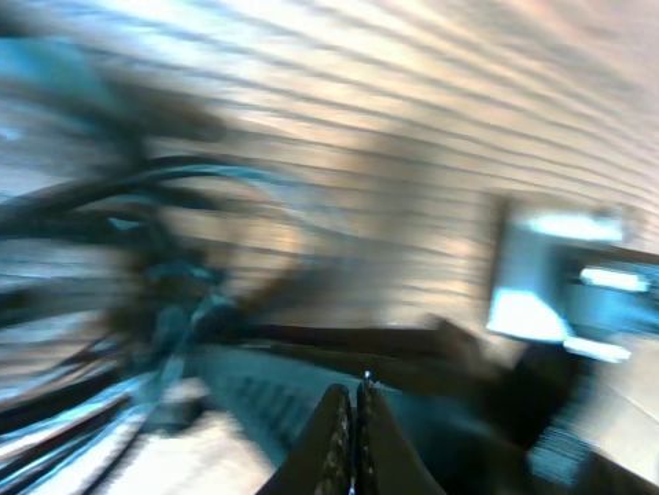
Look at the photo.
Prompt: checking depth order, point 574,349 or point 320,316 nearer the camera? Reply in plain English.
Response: Point 574,349.

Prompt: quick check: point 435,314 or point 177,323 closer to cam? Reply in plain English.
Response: Looks like point 177,323.

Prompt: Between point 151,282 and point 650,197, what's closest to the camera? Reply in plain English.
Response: Point 151,282, I think.

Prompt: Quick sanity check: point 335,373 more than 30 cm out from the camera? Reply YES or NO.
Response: NO

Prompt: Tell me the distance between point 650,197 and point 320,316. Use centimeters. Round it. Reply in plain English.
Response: I get 43 cm.

